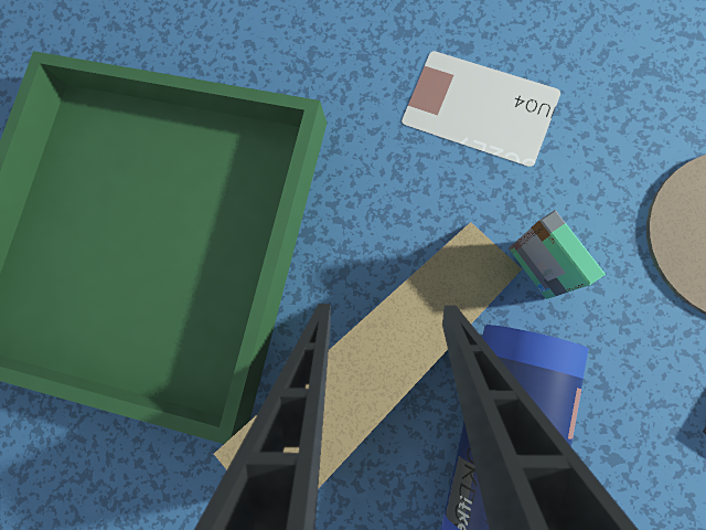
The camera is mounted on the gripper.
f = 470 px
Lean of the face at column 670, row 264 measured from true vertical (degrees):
90
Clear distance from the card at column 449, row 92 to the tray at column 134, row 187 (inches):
1.9
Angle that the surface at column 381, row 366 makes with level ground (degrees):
25
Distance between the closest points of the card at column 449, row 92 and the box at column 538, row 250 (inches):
1.8
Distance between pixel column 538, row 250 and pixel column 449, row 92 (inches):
4.9
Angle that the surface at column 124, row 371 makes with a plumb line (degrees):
90
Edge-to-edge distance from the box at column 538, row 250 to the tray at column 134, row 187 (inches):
5.0
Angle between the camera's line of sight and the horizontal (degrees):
79
